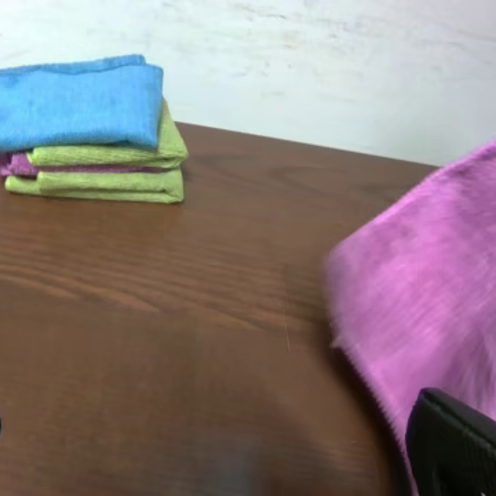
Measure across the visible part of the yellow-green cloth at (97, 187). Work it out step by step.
Actual size ≈ 16.2 cm
Edge pixels: (9, 190), (182, 185)
Size in pixels = √((182 - 9)² + (190 - 185)²) = 173 px
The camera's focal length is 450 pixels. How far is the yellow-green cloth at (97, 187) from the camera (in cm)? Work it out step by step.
Distance = focal length × actual size / size in pixels = 450 × 16.2 / 173 = 42.1 cm
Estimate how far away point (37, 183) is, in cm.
40.6
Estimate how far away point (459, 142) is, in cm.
61.4
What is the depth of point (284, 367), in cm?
30.5
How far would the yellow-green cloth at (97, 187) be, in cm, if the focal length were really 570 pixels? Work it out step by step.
Distance = focal length × actual size / size in pixels = 570 × 16.2 / 173 = 53.4 cm
